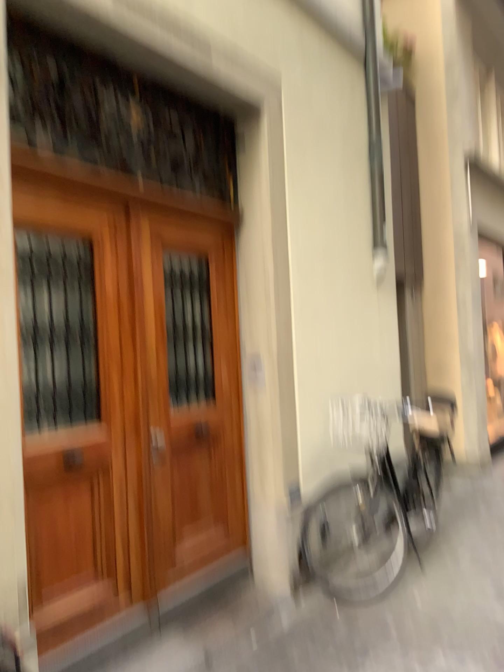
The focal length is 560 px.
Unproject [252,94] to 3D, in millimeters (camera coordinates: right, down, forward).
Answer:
(-6, -1363, 3197)

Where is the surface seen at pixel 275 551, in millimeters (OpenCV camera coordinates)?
(134, 1289, 3334)

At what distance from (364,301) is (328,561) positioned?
194 centimetres

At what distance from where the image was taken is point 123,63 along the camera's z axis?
285cm

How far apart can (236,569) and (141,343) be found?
1502mm

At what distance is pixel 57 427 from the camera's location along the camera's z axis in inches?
95.1

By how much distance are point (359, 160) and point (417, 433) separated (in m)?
2.11

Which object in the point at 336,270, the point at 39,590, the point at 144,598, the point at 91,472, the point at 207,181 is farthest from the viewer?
the point at 336,270

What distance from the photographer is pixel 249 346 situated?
10.9ft

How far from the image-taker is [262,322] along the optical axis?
3311 millimetres

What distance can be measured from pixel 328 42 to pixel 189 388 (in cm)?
269

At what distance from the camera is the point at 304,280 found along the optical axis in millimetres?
3525

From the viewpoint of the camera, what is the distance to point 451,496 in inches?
197

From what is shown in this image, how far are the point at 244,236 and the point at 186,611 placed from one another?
206cm

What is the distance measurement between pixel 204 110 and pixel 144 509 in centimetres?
228

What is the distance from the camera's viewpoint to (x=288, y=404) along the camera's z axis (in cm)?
338

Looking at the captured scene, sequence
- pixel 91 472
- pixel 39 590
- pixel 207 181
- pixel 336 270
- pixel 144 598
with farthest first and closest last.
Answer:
1. pixel 336 270
2. pixel 207 181
3. pixel 144 598
4. pixel 91 472
5. pixel 39 590

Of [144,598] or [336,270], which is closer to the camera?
[144,598]

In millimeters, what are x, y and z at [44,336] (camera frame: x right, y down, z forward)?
(-896, 8, 2414)

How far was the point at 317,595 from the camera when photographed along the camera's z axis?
313 cm

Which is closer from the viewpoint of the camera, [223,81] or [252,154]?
[223,81]

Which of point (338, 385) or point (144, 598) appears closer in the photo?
point (144, 598)

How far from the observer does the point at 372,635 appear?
2723 millimetres
